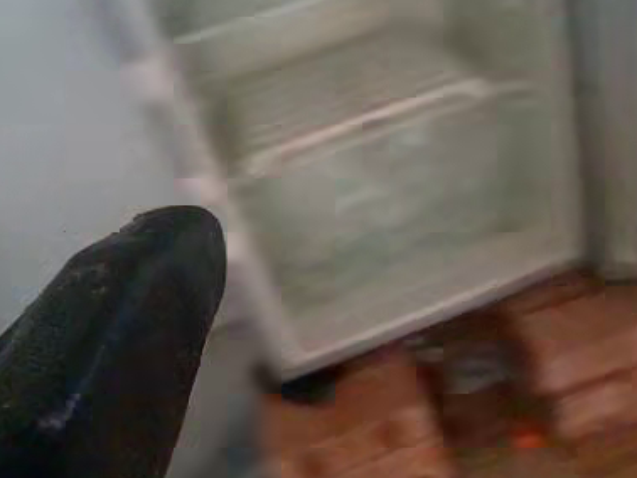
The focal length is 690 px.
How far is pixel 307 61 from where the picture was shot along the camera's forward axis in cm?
79.7

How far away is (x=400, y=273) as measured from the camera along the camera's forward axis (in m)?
0.803

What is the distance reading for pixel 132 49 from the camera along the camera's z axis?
1.994 ft

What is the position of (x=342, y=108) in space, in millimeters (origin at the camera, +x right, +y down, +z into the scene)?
(27, -138, 725)

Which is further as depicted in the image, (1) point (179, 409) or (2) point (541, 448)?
(2) point (541, 448)

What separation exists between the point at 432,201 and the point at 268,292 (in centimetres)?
21.2

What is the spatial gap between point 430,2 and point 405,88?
11.8 centimetres

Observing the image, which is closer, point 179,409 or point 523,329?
point 179,409

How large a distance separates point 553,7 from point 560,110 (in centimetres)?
11.9

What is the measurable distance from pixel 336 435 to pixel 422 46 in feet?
1.548

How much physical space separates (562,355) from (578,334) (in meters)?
0.036

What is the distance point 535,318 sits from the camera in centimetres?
85.0

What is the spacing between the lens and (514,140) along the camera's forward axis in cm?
74.9

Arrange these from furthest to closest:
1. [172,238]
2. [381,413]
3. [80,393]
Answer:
[381,413]
[172,238]
[80,393]

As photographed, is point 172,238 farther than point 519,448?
No

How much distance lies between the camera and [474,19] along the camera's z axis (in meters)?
0.729

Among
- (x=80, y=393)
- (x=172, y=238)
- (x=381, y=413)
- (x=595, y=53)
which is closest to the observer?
(x=80, y=393)

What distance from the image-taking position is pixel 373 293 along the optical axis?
80.7 centimetres

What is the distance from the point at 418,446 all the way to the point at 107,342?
82.4cm

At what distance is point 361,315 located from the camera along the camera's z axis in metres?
0.812

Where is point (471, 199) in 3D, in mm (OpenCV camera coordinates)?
(177, -45, 780)

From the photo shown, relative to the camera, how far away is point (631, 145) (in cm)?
67.9

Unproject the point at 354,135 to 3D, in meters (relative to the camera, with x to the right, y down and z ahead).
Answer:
(0.040, -0.112, 0.739)
